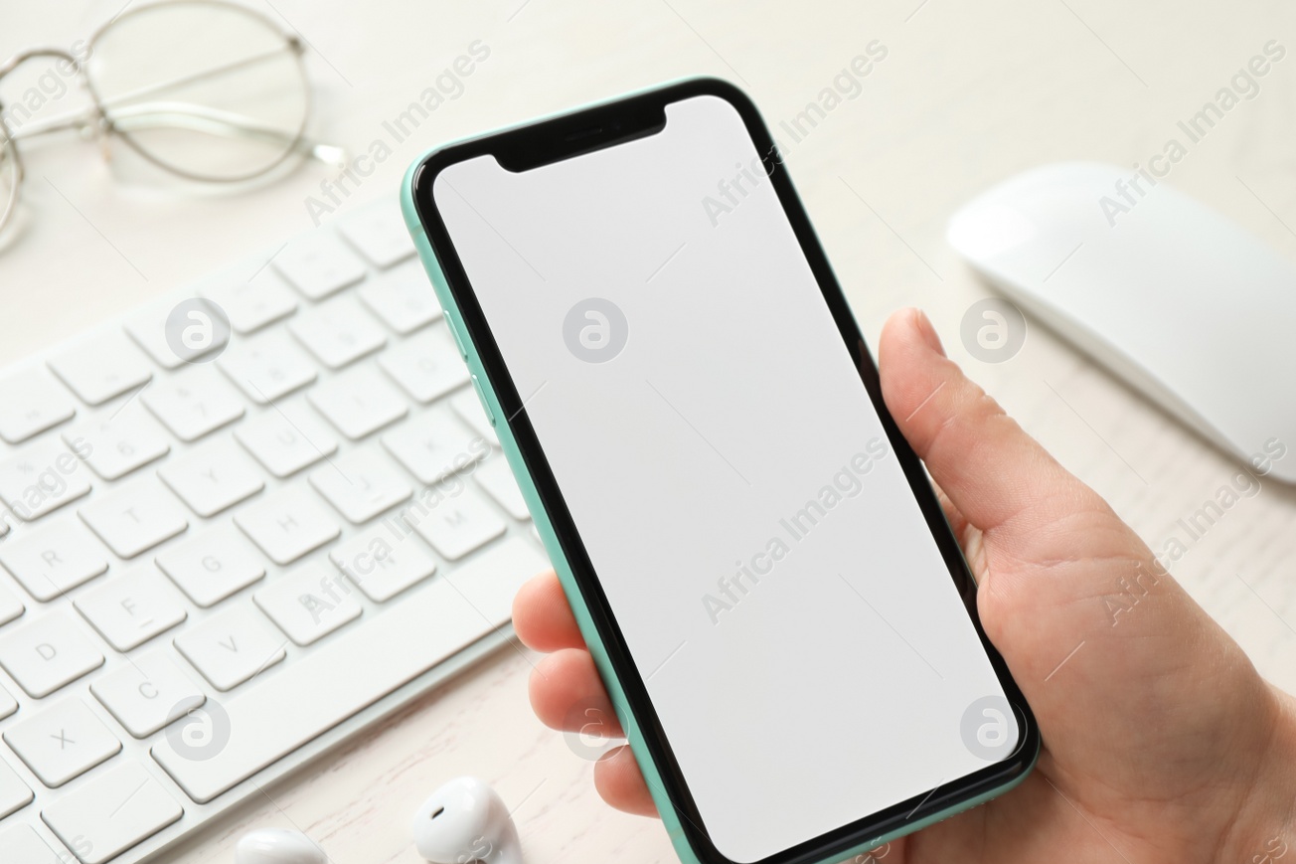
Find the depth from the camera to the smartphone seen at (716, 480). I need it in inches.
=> Its depth is about 11.5 inches.
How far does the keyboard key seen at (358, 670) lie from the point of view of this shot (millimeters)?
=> The keyboard key seen at (358, 670) sits about 302 millimeters away.
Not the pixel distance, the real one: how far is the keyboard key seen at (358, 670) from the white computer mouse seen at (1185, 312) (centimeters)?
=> Estimated: 19.3 centimeters.
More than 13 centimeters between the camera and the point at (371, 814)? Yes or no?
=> Yes.
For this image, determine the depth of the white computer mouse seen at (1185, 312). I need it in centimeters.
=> Its depth is about 34.4 centimeters.
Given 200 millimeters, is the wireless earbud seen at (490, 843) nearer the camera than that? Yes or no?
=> No.
